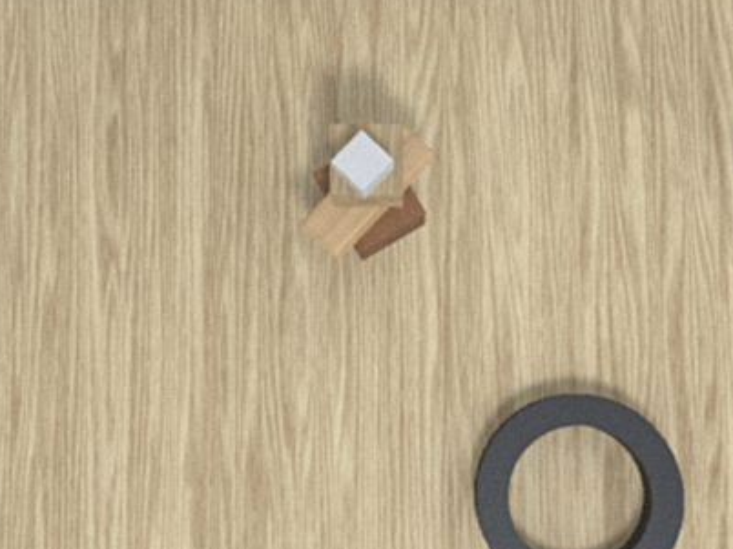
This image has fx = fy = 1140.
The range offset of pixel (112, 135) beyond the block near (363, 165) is 137 millimeters.
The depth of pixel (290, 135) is 655 millimeters.
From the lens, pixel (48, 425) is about 643 millimeters away.
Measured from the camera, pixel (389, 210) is 603 millimeters away.
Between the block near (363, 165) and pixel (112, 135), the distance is 202 millimeters.
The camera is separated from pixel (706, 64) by 651 millimeters.
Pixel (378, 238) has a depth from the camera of 602 millimeters.
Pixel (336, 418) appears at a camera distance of 637 millimeters.
